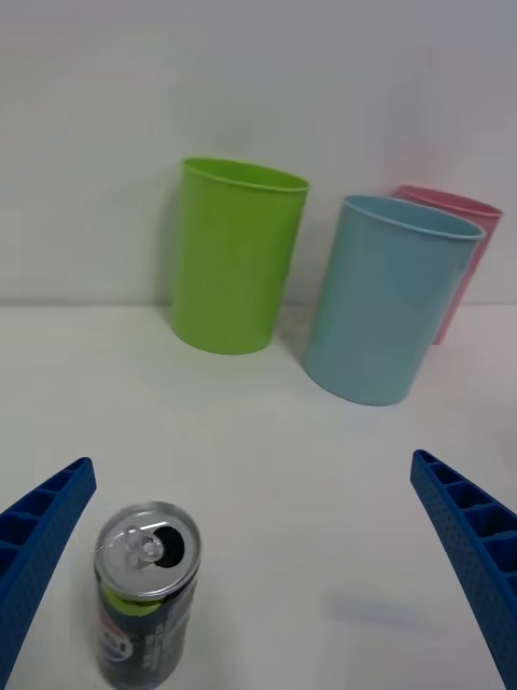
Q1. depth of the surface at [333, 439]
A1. Somewhere near 463 mm.

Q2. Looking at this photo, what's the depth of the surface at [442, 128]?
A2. 671 mm, roughly.

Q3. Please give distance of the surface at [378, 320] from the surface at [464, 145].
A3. About 436 mm.

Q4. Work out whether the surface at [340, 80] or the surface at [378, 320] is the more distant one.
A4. Farther: the surface at [340, 80]

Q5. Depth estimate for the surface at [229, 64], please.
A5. Its depth is about 527 mm.

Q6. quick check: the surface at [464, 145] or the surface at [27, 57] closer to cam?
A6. The surface at [27, 57] is closer to the camera.

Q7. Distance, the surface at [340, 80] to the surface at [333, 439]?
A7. Around 486 mm.

